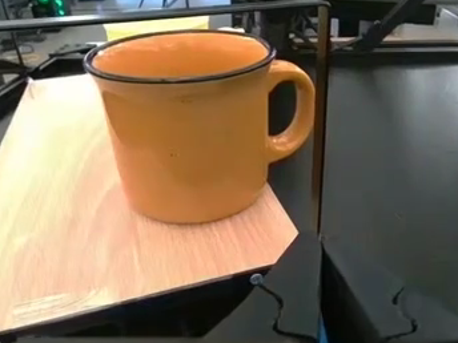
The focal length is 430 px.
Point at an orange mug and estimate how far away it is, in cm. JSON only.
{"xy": [195, 128], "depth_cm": 24.4}
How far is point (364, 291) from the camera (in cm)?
7.2
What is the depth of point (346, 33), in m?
0.970
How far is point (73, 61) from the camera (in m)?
0.704
